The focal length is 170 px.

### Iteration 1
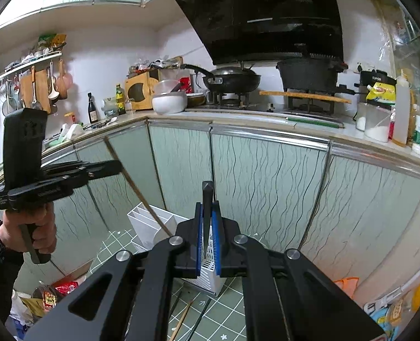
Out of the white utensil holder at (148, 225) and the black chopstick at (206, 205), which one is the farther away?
The white utensil holder

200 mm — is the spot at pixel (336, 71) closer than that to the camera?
No

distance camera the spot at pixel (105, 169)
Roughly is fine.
About 167 mm

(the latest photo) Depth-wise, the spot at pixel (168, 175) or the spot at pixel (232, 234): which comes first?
The spot at pixel (232, 234)

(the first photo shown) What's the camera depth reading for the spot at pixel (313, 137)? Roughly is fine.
About 427 mm


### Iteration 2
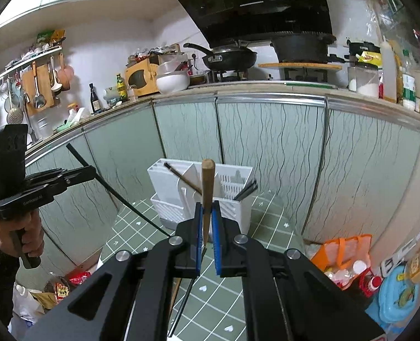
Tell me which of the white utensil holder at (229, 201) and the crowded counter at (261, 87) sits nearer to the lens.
The white utensil holder

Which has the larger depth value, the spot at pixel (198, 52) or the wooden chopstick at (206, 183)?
The spot at pixel (198, 52)

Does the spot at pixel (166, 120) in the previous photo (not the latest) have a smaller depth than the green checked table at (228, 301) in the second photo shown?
No


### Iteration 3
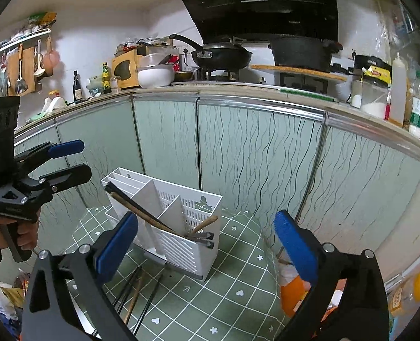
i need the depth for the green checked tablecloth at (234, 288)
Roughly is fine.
About 284 mm

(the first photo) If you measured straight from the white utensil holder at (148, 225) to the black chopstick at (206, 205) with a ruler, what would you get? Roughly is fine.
About 269 mm


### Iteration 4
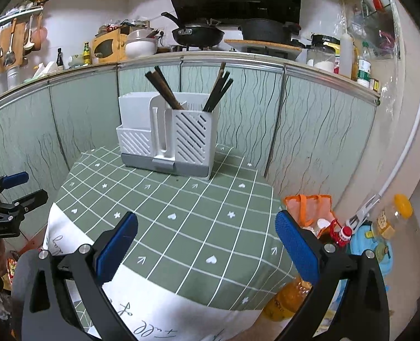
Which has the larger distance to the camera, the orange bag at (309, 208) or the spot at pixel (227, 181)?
The orange bag at (309, 208)

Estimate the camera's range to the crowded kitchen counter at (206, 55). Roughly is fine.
About 599 mm

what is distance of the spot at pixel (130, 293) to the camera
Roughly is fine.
About 170 mm

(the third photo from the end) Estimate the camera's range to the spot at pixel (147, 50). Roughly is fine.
About 982 mm

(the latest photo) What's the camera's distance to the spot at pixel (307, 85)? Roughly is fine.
About 501 mm

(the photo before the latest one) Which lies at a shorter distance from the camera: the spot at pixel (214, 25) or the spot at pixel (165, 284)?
The spot at pixel (165, 284)

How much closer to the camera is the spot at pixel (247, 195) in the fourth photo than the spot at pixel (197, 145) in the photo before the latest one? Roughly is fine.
329 mm

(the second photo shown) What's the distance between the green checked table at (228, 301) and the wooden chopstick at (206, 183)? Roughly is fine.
About 307 mm

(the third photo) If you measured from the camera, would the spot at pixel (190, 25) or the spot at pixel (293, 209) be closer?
The spot at pixel (293, 209)

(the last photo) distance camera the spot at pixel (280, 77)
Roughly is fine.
About 537 mm

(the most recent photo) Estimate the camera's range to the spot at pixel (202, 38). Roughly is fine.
About 751 mm

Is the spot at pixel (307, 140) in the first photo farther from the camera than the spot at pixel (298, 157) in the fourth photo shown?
No

